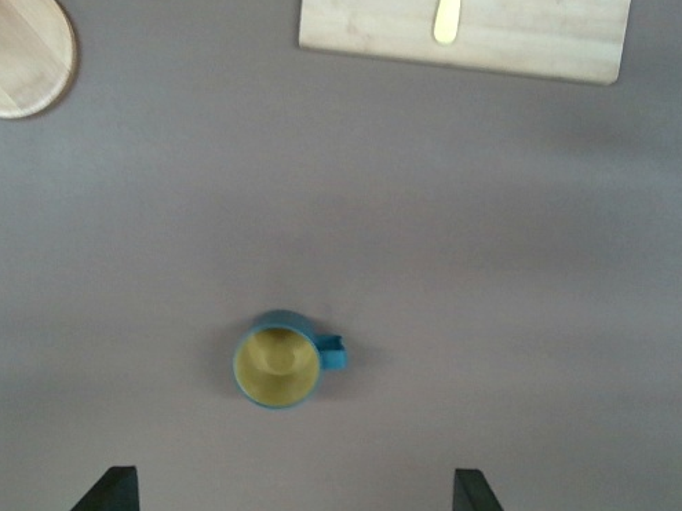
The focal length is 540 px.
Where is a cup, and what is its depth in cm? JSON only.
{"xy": [280, 360], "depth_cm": 57.9}
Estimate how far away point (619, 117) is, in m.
0.57
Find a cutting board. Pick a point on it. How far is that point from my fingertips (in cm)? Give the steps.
Where the fingertips would meet: at (295, 499), depth ≈ 16.4 cm
Cutting board: at (550, 19), depth ≈ 53.4 cm
Ahead = object depth - fingertip depth = 53.4 - 16.4 = 37.0 cm
Right of the fingertips ≈ 23.3 cm
Down from the fingertips ≈ -34.2 cm
Distance = √(ahead² + right² + down²) = √(37.0² + 23.3² + (-34.2)²) = 55.5 cm
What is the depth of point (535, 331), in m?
0.60
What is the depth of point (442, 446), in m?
0.61
